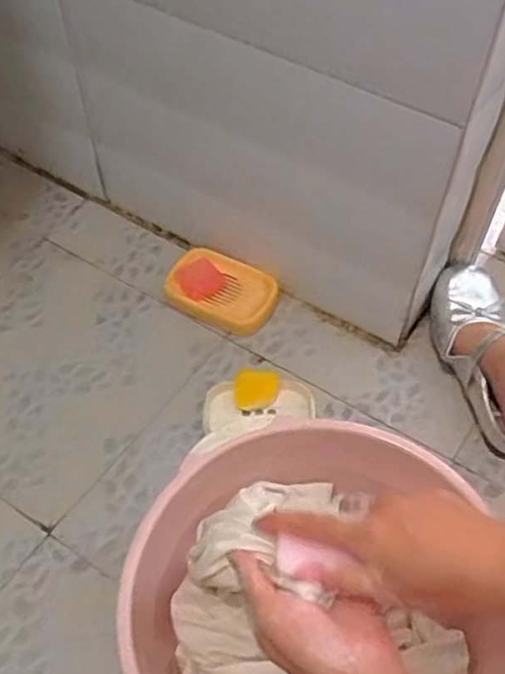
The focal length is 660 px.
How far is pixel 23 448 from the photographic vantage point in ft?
2.289

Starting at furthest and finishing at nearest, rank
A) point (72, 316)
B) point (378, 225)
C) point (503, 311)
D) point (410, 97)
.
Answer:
point (72, 316) > point (503, 311) > point (378, 225) > point (410, 97)

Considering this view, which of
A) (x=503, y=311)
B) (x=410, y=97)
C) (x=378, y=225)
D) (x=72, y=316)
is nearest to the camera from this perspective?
(x=410, y=97)

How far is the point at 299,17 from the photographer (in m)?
0.556

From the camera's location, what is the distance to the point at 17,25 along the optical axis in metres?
0.773

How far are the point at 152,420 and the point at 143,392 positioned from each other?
4.0cm

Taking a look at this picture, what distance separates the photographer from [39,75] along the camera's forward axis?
0.812 metres

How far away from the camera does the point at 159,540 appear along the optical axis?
573mm

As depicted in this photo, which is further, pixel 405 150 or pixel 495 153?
pixel 495 153

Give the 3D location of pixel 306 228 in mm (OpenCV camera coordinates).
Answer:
(58, -116, 726)

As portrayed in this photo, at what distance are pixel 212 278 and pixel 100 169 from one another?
8.48 inches

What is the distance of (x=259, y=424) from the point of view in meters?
0.568

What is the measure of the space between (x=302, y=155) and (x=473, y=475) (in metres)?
0.370

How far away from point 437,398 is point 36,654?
485mm

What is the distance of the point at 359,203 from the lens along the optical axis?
26.07 inches

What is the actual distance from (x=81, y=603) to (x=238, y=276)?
416 millimetres

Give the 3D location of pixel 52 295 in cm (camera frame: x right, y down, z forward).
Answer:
(-25.0, -5.1, 83.4)

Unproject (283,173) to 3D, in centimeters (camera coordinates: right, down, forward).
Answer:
(3.2, -16.5, 69.3)

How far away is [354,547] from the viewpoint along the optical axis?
37.5 centimetres

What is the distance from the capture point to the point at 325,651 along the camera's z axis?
0.336 meters

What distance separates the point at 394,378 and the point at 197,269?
272mm

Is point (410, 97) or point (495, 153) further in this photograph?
point (495, 153)

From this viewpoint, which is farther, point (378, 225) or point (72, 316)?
point (72, 316)
